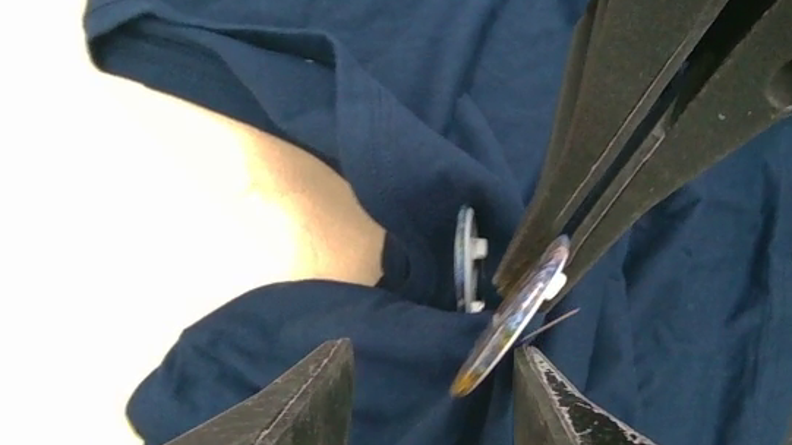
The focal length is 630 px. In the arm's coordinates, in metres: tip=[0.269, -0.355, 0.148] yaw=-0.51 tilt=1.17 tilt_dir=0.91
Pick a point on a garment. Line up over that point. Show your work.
Garment: at (357, 22)
Where the gripper would land: (365, 388)
Offset right in the image ≈ -0.005 m
Offset up in the image ≈ 0.181 m
Image right, in the arm's axes = (cos(yaw), sin(yaw)) = (cos(-0.51), sin(-0.51)) = (0.873, -0.488)
Image up, in the arm's axes = (-sin(yaw), cos(yaw)) = (0.488, 0.873)
Move = offset right · image right + offset up · image up = -0.005 · (0.873, -0.488) + 0.181 · (0.488, 0.873) = (0.084, 0.160) m
New position = tip + move = (0.269, -0.355) + (0.084, 0.160) = (0.353, -0.195) m
Length of the move = √(0.084² + 0.160²) = 0.181 m
Already lined up (within 0.02 m)? 0.181 ≥ 0.02, so no
